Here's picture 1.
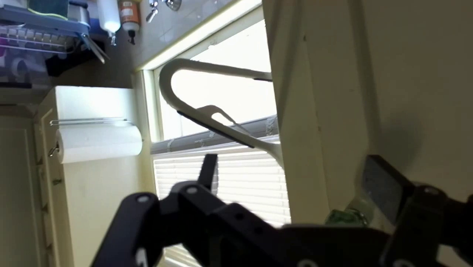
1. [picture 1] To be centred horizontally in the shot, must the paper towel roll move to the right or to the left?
Right
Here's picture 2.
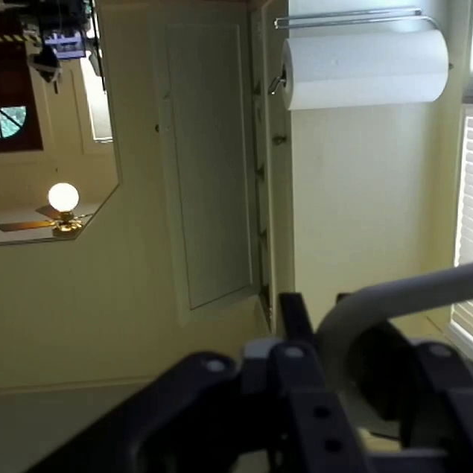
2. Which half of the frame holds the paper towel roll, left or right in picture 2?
Right
